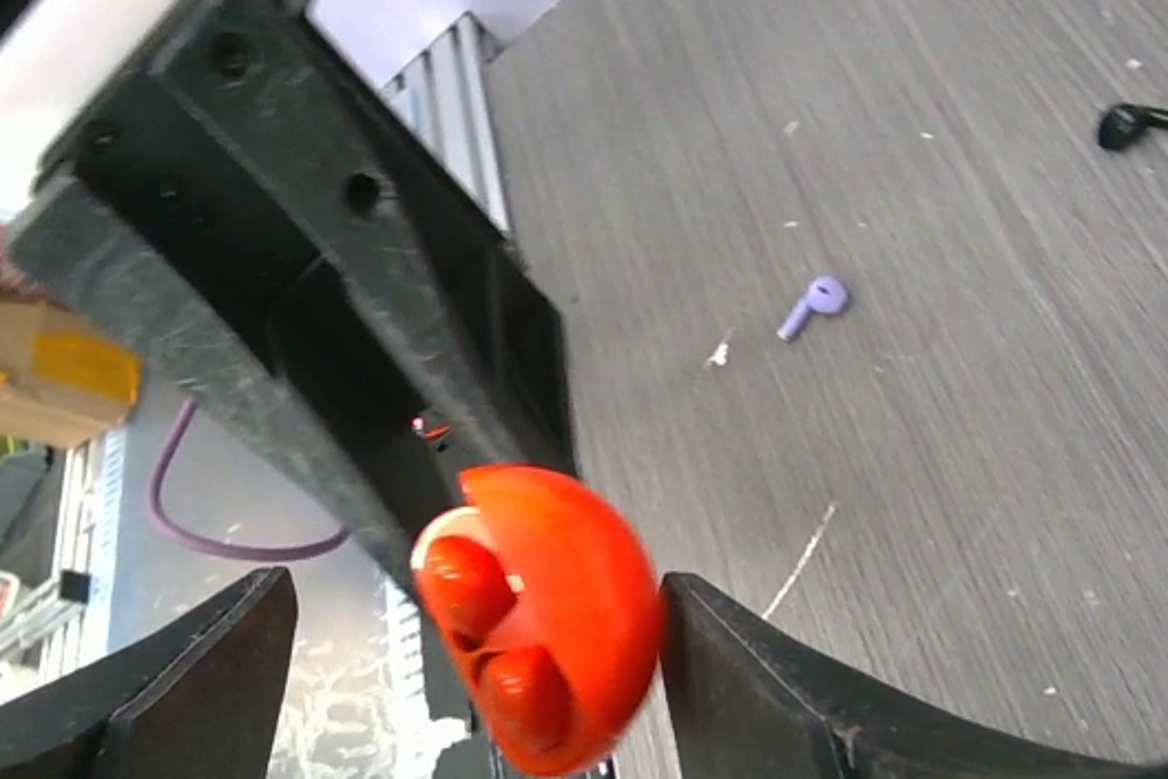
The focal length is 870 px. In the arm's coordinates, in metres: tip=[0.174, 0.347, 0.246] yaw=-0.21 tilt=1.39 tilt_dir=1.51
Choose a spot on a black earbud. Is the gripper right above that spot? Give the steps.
Black earbud: pixel (1124, 122)
Spot straight below the gripper: (473, 585)
Error right in the image: about 0.134 m
Error up in the image: about 0.206 m
Image right, in the arm's axes = (cos(yaw), sin(yaw)) = (cos(-0.21), sin(-0.21)) = (0.978, -0.208)
Image up, in the arm's axes = (-sin(yaw), cos(yaw)) = (0.208, 0.978)
Move = error right * image right + error up * image up = 0.134 * (0.978, -0.208) + 0.206 * (0.208, 0.978) = (0.174, 0.174) m
Goal = tip + move = (0.174, 0.347) + (0.174, 0.174) = (0.348, 0.521) m
Length of the move = sqrt(0.174^2 + 0.174^2) = 0.246 m
Lined up (within 0.02 m)? 0.246 >= 0.02, so no
